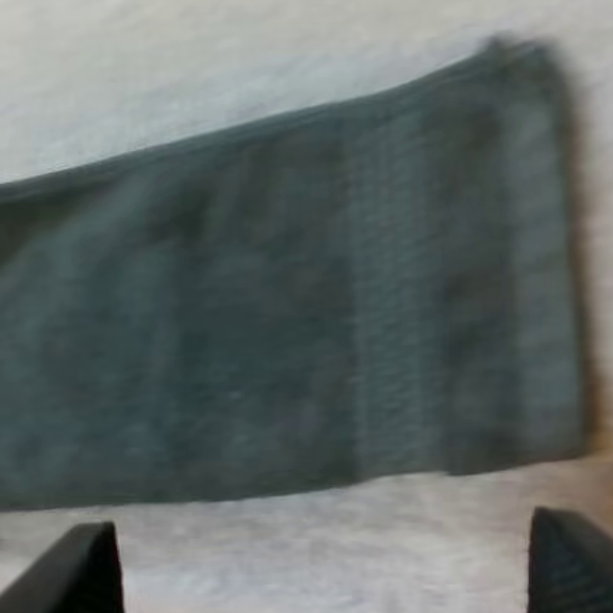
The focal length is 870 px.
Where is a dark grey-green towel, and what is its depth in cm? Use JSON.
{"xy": [320, 297], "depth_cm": 31.0}
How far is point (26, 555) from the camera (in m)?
0.361
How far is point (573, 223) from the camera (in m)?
0.273
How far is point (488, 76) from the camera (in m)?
0.296
